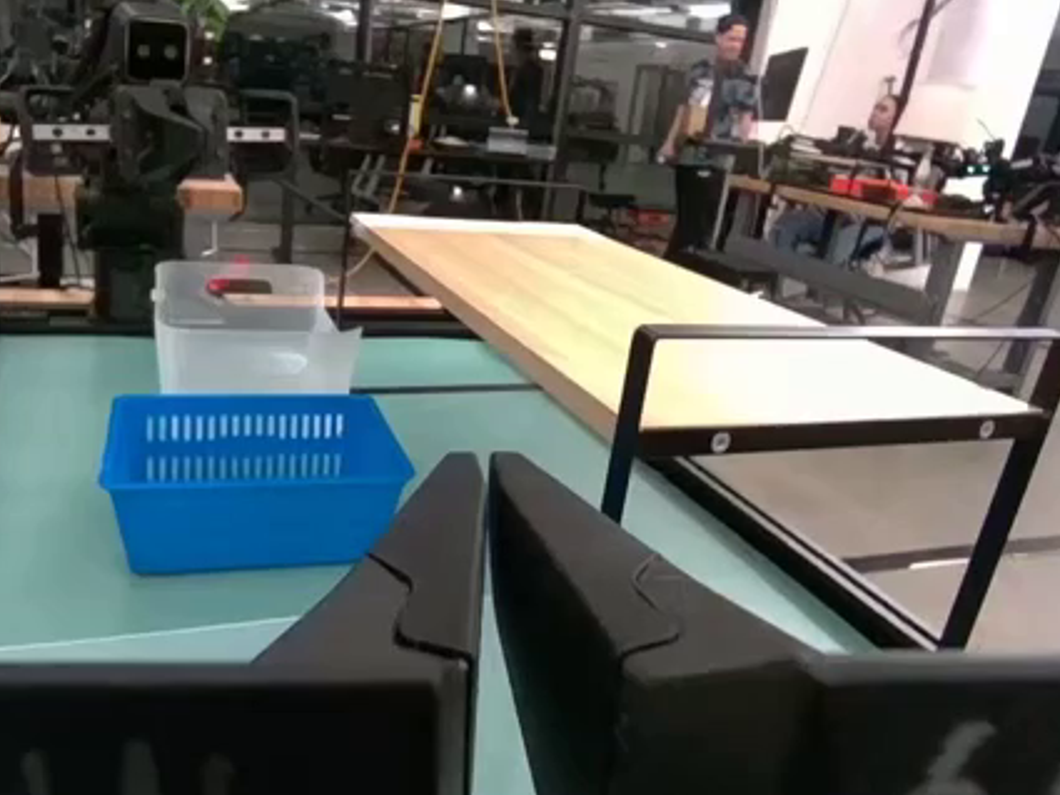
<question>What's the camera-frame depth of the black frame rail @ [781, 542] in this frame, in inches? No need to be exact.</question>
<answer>Close to 19 inches.</answer>
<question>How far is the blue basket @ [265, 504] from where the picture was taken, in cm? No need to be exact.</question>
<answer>40 centimeters.</answer>
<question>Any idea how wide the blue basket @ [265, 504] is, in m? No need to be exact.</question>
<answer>Just about 0.14 meters.</answer>
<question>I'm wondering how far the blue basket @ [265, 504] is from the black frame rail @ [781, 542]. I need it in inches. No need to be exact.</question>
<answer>Roughly 12 inches.</answer>
